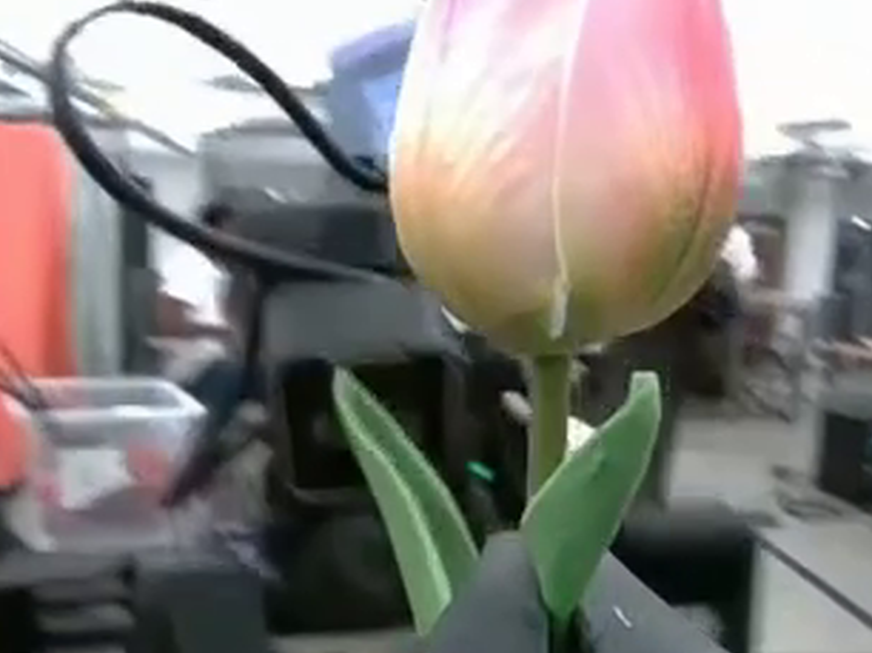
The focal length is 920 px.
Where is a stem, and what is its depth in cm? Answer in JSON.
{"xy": [551, 369], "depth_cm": 10.4}
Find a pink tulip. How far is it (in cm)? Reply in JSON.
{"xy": [565, 144], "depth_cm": 9.0}
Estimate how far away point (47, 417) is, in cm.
90.5
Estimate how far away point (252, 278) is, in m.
0.267
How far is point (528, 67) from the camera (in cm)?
9.1
